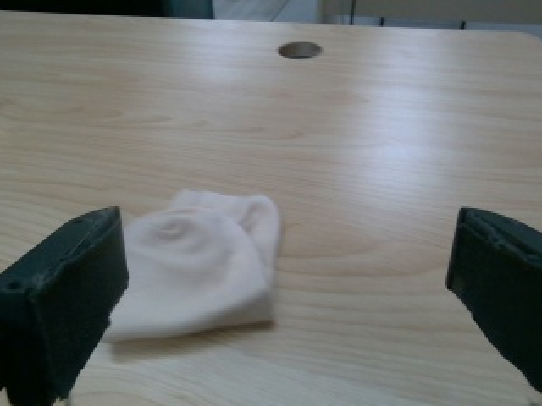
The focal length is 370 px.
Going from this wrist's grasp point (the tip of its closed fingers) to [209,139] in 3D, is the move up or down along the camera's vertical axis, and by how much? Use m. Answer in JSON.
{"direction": "up", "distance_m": 0.057}

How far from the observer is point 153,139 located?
297 mm

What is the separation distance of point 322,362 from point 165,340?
0.075 m

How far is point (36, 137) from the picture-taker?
1.004 feet

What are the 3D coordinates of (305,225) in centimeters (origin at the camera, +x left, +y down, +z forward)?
(-2.1, 1.4, 22.5)

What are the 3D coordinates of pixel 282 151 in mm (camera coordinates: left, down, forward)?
(-8, -39, 280)

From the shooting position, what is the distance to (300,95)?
0.341 meters

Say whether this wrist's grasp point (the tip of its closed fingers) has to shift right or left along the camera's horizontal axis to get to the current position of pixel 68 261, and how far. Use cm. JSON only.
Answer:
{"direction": "left", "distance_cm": 4.2}

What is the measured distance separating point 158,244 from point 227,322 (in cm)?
5.8

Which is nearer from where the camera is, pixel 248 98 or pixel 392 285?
pixel 392 285

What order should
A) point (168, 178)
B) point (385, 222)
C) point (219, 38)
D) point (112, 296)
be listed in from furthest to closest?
point (219, 38), point (168, 178), point (385, 222), point (112, 296)

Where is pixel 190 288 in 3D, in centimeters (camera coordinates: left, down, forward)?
(4.1, 4.4, 18.7)

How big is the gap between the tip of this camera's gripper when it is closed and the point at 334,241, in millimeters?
110

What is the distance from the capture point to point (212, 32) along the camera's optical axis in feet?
1.531

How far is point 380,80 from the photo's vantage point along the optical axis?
35.7cm

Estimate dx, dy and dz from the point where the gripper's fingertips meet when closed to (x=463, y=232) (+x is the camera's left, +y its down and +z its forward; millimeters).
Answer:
(-40, 0, -26)

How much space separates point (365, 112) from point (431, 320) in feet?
0.628

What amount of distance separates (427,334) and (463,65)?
0.306m

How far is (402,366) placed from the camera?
16.4 cm

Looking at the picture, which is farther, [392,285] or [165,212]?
[165,212]

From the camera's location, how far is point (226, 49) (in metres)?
0.423

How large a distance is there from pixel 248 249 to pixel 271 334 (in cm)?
4.7

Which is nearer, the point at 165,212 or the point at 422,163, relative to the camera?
the point at 165,212

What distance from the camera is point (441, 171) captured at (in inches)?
10.17

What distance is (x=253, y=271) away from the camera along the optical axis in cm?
19.0

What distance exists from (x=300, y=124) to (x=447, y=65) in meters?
0.184

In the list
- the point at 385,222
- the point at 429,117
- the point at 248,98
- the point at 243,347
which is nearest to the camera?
the point at 243,347
